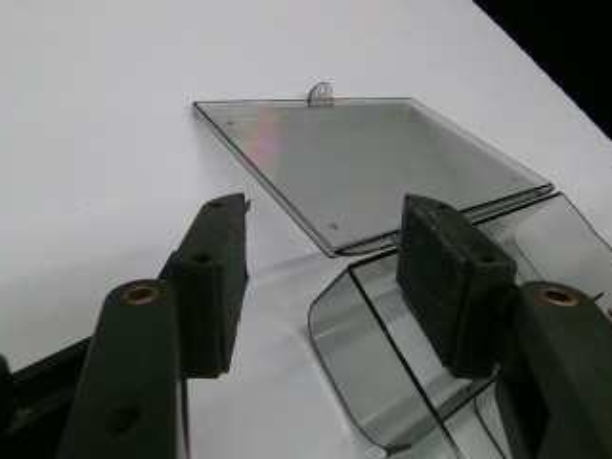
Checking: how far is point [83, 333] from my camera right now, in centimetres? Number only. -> 13.9
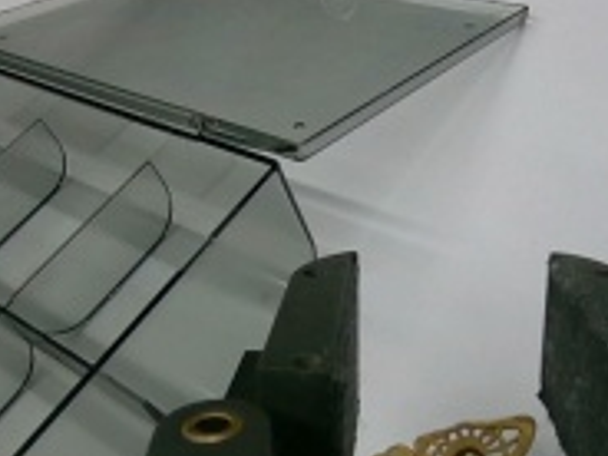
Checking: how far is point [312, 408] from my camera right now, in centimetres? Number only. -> 7.3
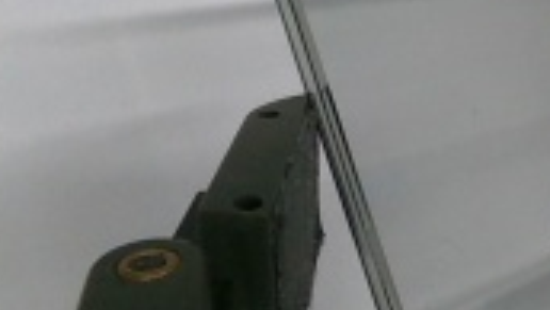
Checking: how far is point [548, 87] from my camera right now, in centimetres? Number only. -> 18.4
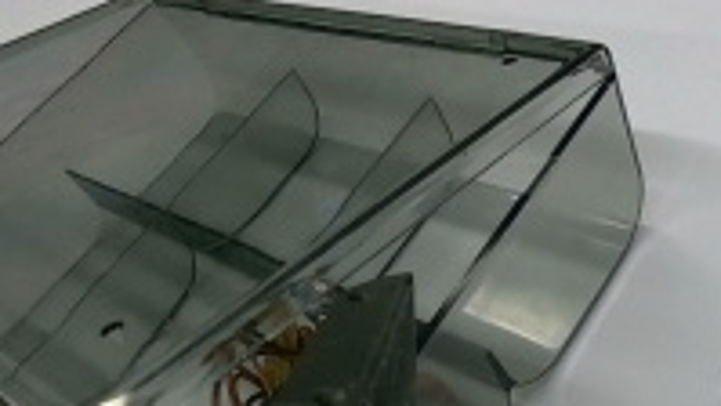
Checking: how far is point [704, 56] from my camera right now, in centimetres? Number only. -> 21.3
